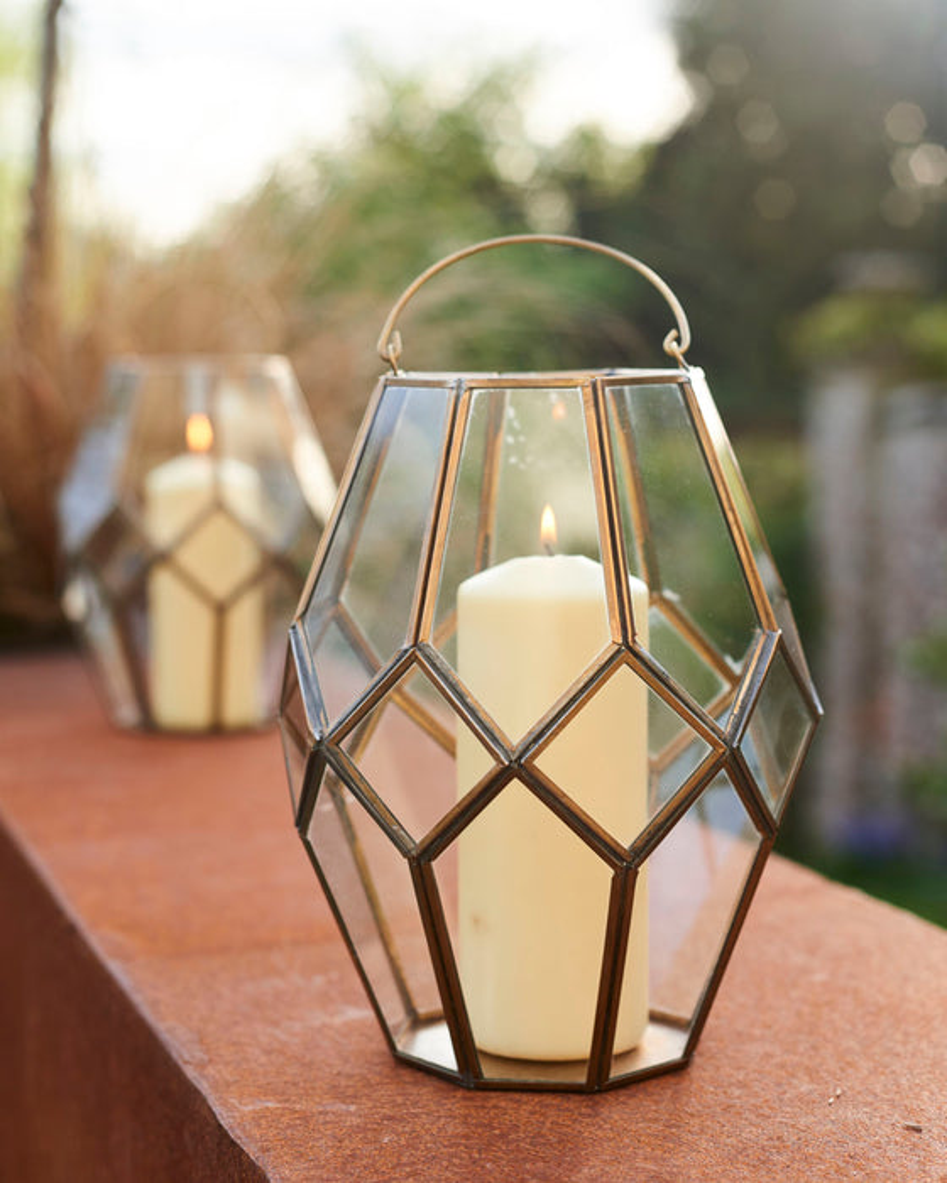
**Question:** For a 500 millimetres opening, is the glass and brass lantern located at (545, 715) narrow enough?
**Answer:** Yes.

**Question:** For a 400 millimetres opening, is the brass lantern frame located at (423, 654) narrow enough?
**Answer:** Yes.

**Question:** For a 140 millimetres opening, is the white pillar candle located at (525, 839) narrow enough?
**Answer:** Yes.

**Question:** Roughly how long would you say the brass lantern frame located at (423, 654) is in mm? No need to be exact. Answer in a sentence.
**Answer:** I'd say 309 millimetres.

